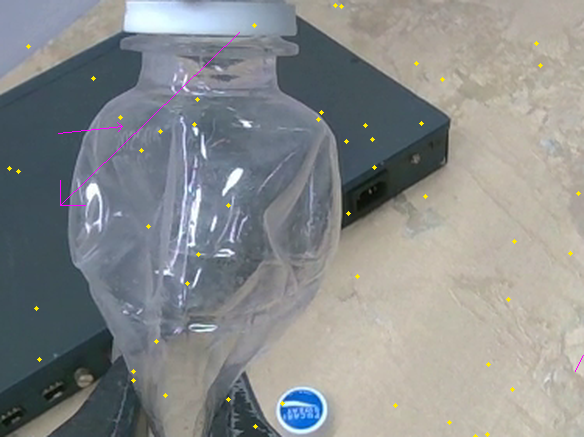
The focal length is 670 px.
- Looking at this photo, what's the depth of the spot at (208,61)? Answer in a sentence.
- I'd estimate 116 millimeters.
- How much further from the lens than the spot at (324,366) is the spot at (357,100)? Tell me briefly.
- About 91 millimeters further away.
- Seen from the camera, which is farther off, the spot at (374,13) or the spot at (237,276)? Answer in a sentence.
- The spot at (374,13) is the farther one.
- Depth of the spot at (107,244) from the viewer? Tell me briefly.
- About 117 millimeters.
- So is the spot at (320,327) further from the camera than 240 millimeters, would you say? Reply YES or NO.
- YES.
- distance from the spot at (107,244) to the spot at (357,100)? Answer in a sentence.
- The distance is about 400 millimeters.
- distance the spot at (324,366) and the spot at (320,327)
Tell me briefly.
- Roughly 28 millimeters.
